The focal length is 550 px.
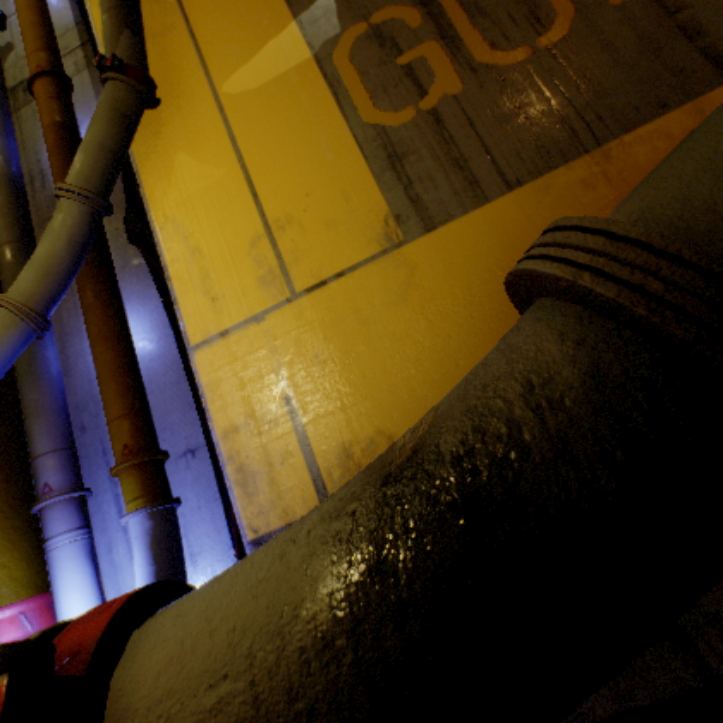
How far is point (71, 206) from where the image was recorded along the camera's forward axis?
2901 mm

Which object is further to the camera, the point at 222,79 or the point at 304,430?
the point at 222,79

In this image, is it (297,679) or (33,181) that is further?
(33,181)

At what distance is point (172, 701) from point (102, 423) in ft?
8.31

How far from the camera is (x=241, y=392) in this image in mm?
2888

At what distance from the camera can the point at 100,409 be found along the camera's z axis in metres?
3.61

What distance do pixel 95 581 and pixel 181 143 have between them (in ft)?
8.48

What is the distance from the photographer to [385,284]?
2.78 metres

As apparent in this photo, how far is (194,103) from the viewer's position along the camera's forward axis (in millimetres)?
3284

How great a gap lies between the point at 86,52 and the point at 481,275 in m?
3.96

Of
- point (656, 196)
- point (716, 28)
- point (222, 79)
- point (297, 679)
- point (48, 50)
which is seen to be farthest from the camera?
point (48, 50)

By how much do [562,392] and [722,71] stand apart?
88.8 inches

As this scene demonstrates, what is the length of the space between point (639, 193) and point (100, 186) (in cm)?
274

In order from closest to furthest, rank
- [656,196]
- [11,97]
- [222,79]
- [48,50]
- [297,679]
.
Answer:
[297,679], [656,196], [222,79], [48,50], [11,97]

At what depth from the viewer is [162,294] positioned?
3.54 metres

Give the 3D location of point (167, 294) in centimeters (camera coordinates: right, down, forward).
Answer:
(-129, -45, 354)

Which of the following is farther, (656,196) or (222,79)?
(222,79)

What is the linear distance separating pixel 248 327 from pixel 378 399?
0.82m

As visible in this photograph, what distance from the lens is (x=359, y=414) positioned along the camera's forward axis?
2717 millimetres

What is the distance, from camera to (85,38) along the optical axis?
426 cm

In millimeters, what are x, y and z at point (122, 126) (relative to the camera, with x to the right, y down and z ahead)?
(-1396, -1374, 2974)

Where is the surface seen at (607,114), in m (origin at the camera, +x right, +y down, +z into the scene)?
(1.20, -1.22, 2.64)

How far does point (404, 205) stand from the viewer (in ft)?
9.27
